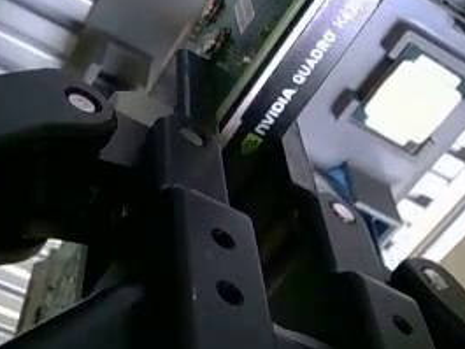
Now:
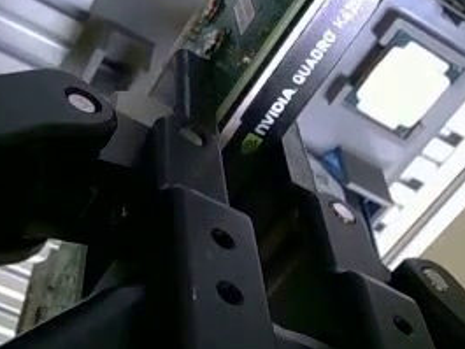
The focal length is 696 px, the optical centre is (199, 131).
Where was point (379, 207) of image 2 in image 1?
[388, 227]
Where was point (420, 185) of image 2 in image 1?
[429, 201]
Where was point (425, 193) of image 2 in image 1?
[434, 210]
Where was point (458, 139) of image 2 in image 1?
out of view
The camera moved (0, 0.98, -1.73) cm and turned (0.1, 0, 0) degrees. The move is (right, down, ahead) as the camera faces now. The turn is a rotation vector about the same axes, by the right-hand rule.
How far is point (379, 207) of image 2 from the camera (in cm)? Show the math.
Same point in image 1: (388, 227)
Lens distortion: small
With the camera's turn undone = (388, 227) rotated by (-0.1, 0, 0) degrees = (388, 228)
Shift in y = 228 - 207 = 21 px
Pixels from centre = 228 - 131 = 97 px
Depth = (focal length * move down - pixels from centre * move ahead) / shift = (696 * 0.98 - 97 * (-1.73)) / 21 = (682.08 - (-167.81)) / 21 = 849.89 / 21 = 40.5 cm
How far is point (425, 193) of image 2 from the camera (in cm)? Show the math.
Same point in image 1: (434, 210)
Lens distortion: small
With the camera's turn undone = (434, 210) rotated by (-0.1, 0, 0) degrees = (434, 211)
Shift in y = 211 - 193 = 18 px
Pixels from centre = 211 - 131 = 80 px
Depth = (focal length * move down - pixels from centre * move ahead) / shift = (696 * 0.98 - 80 * (-1.73)) / 18 = (682.08 - (-138.4)) / 18 = 820.48 / 18 = 45.6 cm
